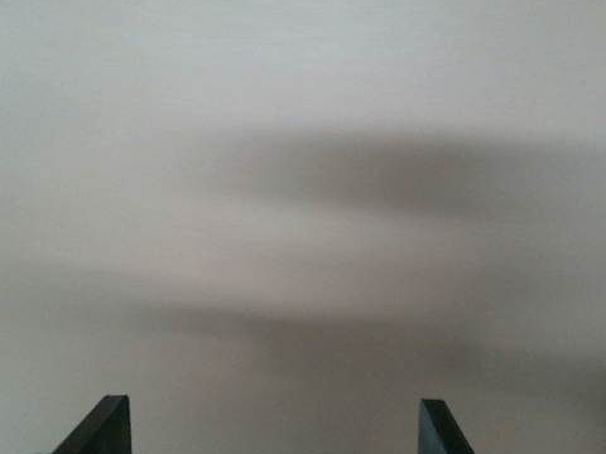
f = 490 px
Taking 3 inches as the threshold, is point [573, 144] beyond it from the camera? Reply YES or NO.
YES.
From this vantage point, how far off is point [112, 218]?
9.1 inches.
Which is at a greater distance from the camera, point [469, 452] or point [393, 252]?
Point [393, 252].
